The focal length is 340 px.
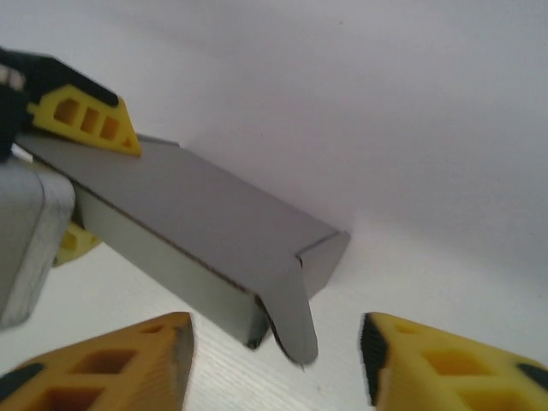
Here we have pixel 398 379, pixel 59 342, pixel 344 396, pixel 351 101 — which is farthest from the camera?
pixel 59 342

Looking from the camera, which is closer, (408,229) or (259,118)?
(408,229)

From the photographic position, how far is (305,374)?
0.213 m

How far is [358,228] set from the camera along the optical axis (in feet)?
0.720

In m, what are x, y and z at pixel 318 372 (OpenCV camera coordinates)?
(0.027, 0.107, 0.211)

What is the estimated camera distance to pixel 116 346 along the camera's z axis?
0.235 ft

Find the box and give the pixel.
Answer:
[188, 218]

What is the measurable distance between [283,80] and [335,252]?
13.8 centimetres

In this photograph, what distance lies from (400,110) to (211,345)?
20.8 cm

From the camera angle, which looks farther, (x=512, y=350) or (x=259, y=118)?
(x=259, y=118)

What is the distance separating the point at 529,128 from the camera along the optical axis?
0.651 ft

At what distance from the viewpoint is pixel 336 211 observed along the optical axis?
0.740ft

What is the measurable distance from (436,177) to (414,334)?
157mm

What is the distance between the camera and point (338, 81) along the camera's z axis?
0.241 m

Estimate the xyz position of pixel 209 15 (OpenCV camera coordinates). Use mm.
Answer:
(-58, -164, 287)

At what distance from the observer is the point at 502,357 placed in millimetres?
66

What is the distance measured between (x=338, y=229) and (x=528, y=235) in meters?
0.108

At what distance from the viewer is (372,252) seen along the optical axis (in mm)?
214
